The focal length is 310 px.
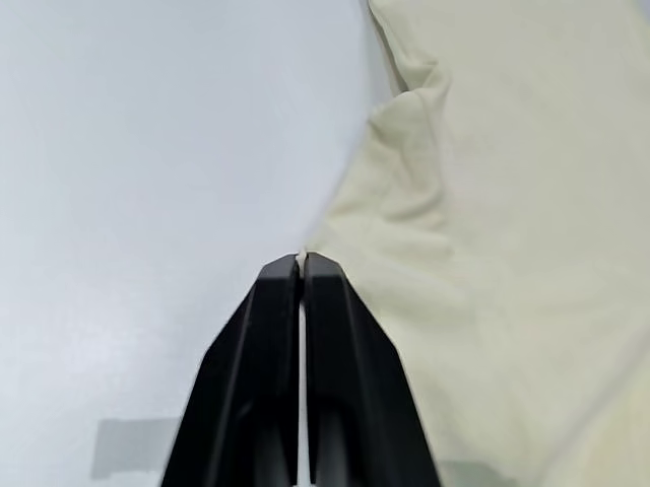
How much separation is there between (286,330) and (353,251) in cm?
6.3

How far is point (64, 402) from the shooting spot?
0.09m

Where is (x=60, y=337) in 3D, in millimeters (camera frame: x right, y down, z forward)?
(-85, 26, 98)

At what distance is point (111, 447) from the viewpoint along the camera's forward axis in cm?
9.4

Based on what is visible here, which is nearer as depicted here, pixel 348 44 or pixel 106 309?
pixel 106 309

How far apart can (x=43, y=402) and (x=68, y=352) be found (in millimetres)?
15

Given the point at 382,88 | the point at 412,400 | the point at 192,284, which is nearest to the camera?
the point at 412,400

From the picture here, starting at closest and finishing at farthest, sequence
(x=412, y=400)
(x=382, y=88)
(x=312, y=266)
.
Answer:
(x=412, y=400) < (x=312, y=266) < (x=382, y=88)

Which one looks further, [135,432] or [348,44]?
[348,44]

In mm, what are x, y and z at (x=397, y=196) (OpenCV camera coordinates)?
(32, -27, 138)

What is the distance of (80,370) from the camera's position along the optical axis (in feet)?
0.32

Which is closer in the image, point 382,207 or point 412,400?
point 412,400

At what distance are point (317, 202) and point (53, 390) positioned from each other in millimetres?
109

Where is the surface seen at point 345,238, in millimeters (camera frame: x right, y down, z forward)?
(8, -7, 123)

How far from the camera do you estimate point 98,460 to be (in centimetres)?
9.3

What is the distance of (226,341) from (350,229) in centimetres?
7.5

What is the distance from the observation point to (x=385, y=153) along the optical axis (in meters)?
0.15

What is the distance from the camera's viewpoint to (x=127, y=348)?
0.10 m

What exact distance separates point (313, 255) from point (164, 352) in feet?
0.20

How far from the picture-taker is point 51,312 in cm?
9.9

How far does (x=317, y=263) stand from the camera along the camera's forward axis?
0.08 metres

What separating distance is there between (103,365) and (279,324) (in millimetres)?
74

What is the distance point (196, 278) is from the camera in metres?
0.11
